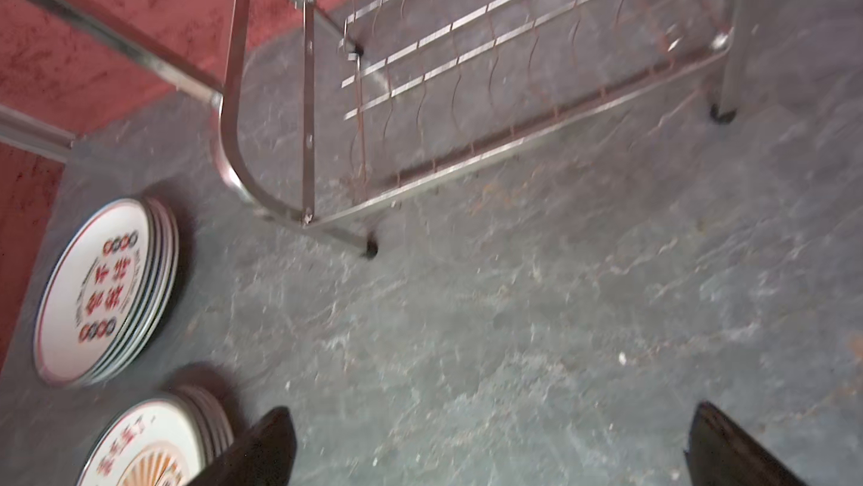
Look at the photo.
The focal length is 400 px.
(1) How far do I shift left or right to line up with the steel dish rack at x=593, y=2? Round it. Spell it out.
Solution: right by four inches
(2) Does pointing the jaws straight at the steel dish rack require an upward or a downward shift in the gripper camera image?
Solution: up
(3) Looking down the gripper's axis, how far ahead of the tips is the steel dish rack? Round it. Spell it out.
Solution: thirteen inches
